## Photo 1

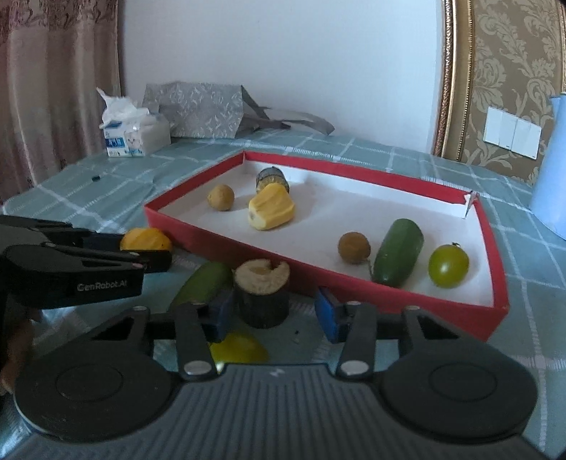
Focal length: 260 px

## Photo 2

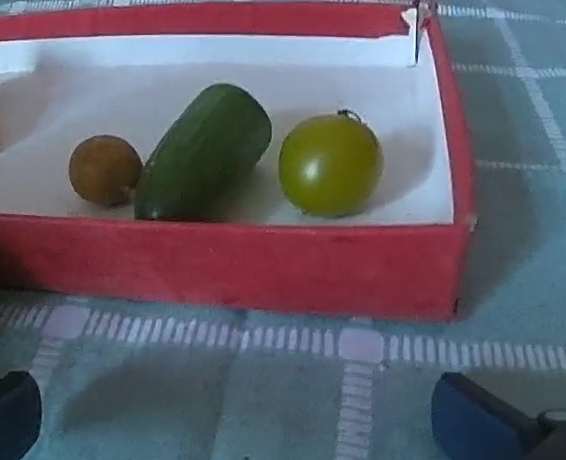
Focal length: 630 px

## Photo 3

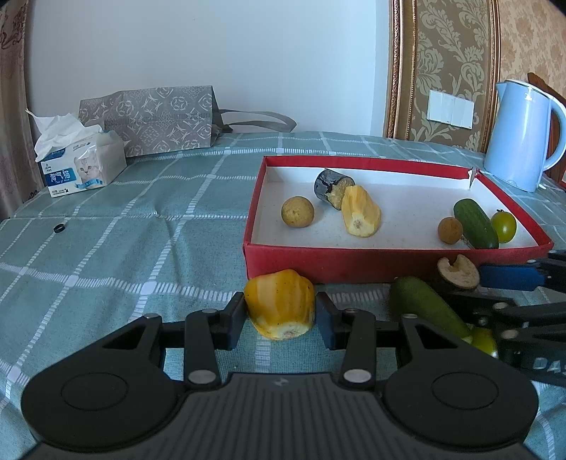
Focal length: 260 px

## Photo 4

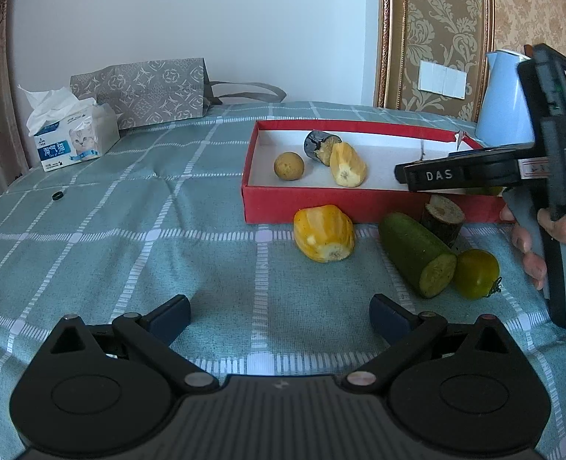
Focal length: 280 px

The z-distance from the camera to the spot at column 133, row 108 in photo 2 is thirty centimetres.
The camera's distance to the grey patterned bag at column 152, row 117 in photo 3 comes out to forty-one centimetres.
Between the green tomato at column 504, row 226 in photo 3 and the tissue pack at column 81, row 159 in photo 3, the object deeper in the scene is the tissue pack.
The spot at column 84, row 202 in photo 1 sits thirty-two centimetres from the camera.
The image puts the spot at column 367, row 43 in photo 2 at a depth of thirty-two centimetres.
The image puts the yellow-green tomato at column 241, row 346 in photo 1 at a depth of twelve centimetres.
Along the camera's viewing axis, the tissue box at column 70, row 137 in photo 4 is thirty-two centimetres out.
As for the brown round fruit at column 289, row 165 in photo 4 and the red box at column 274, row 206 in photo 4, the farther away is the brown round fruit.
